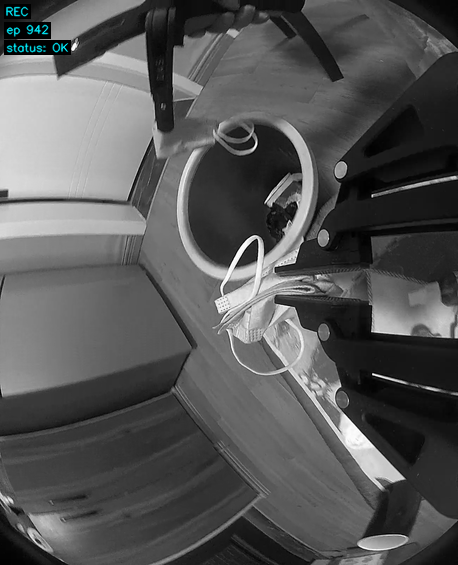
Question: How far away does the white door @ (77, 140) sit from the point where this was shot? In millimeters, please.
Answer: 723 mm

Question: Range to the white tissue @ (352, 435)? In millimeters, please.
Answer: 200 mm

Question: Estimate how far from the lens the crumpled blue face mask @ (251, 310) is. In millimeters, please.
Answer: 142 mm

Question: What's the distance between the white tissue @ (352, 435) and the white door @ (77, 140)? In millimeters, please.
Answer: 1442 mm

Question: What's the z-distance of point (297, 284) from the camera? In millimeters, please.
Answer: 124 mm

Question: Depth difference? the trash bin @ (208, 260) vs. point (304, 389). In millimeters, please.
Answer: 75 mm

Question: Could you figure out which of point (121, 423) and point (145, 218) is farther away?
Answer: Point (145, 218)

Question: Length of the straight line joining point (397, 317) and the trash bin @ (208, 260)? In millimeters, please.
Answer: 277 mm

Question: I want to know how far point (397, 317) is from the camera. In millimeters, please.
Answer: 184 mm

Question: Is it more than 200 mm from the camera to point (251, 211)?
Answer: Yes

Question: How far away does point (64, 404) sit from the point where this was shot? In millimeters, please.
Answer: 473 mm

